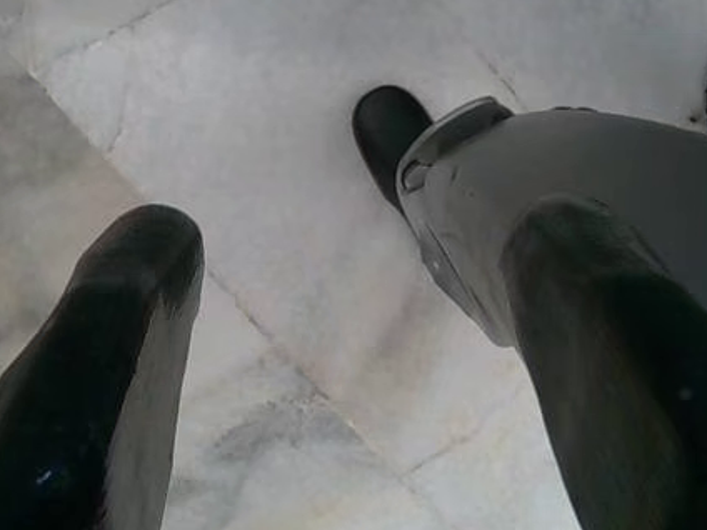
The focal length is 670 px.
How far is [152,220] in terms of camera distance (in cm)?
9.2

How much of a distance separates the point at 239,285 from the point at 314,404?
0.134 m

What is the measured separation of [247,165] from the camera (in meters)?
0.585

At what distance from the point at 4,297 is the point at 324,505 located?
14.43 inches

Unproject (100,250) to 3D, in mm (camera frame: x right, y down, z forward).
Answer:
(-32, -2, 82)

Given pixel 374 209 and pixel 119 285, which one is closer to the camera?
pixel 119 285

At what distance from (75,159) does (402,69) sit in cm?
30.3

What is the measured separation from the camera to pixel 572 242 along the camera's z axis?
3.54 inches

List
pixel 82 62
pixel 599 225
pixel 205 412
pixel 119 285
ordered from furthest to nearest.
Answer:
1. pixel 205 412
2. pixel 82 62
3. pixel 599 225
4. pixel 119 285

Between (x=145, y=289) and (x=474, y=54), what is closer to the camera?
(x=145, y=289)

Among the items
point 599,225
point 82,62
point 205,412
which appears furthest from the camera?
point 205,412

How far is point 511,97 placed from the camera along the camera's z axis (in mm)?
585

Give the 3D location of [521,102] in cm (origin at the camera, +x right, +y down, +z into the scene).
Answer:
(14.6, -14.4, 58.6)

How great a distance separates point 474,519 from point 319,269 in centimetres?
29.2

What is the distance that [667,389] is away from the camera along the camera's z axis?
6.7 centimetres

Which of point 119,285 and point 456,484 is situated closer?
point 119,285

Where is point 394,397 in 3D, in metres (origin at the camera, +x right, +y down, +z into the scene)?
(0.036, 0.124, 0.640)

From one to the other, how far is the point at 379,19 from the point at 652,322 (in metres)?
0.537

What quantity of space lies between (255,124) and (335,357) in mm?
228

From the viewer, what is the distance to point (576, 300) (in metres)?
0.083

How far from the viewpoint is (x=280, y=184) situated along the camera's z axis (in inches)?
23.27

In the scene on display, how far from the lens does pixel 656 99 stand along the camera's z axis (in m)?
0.592

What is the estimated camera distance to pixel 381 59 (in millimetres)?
571
